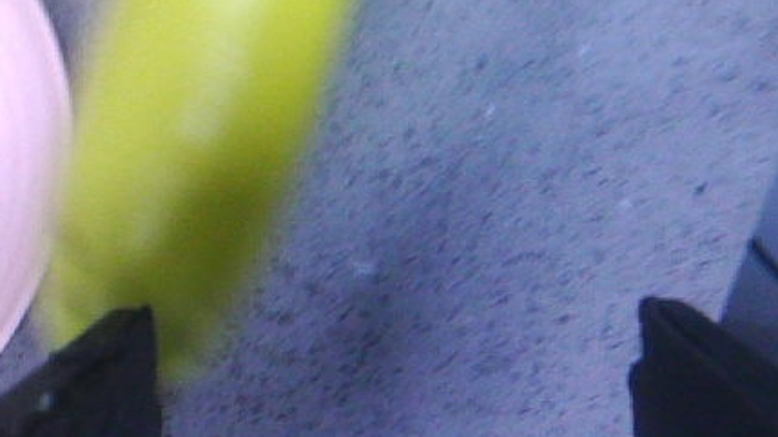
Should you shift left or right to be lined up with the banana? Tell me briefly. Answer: Confirmed: left.
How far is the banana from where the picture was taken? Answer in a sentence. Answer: It's 12.6 cm away.
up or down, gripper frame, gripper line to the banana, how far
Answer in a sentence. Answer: Jog 4.5 cm up.
